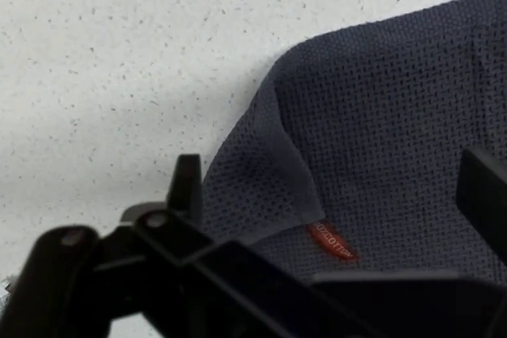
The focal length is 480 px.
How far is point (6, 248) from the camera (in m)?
0.38
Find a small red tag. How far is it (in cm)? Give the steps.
Location: (333, 240)
Opposite edges: (313, 224), (349, 260)
Size in the image = √((349 − 313)² + (260 − 224)²) = 51 px
Physical size ≈ 3.5 cm
Distance from the camera = focal length × physical size ÷ size in the image = 480 × 3.5 ÷ 51 = 32.9 cm
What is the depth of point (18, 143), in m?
0.35
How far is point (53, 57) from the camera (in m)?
0.33
